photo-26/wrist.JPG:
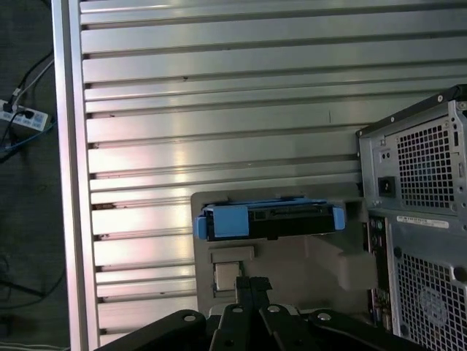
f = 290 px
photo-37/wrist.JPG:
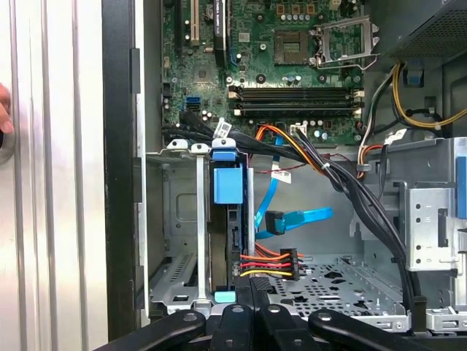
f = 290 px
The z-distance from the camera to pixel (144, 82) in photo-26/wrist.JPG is 38.4 cm.
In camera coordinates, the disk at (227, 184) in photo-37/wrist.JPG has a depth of 21.3 cm.
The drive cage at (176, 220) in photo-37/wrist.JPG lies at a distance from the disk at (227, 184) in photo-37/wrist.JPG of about 17.7 cm.
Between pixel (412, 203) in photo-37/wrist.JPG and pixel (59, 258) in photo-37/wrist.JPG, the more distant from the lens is pixel (59, 258) in photo-37/wrist.JPG.
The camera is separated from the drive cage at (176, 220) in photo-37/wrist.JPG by 36.9 cm.
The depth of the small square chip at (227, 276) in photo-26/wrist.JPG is 35.7 cm.
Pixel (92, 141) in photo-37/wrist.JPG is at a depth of 37.2 cm.
